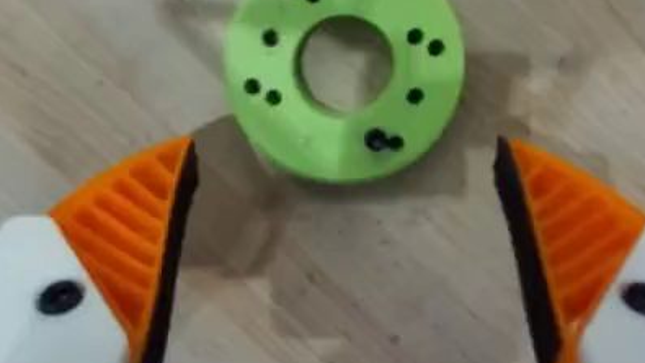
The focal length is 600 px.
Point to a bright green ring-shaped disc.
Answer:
(342, 61)

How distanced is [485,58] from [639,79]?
0.06 meters

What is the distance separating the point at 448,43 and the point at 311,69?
55mm

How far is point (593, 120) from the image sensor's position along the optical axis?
242 mm

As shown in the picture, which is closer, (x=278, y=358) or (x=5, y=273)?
(x=5, y=273)

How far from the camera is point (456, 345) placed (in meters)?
0.26

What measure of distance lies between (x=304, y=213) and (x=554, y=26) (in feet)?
0.42

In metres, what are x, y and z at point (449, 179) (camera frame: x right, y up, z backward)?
(0.053, 0.001, -0.248)

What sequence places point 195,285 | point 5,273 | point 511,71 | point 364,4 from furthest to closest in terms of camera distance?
point 195,285
point 511,71
point 364,4
point 5,273

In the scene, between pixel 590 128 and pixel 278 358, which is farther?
pixel 278 358

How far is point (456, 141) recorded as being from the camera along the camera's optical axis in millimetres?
246

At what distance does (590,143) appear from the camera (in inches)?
9.59

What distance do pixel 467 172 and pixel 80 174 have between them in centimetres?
16.2

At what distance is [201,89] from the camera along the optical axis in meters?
0.25

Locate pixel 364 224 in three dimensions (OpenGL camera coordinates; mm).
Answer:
(18, -18, -253)

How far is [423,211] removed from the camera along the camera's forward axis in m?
0.25

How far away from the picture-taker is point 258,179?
0.25 metres

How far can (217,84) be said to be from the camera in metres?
0.24
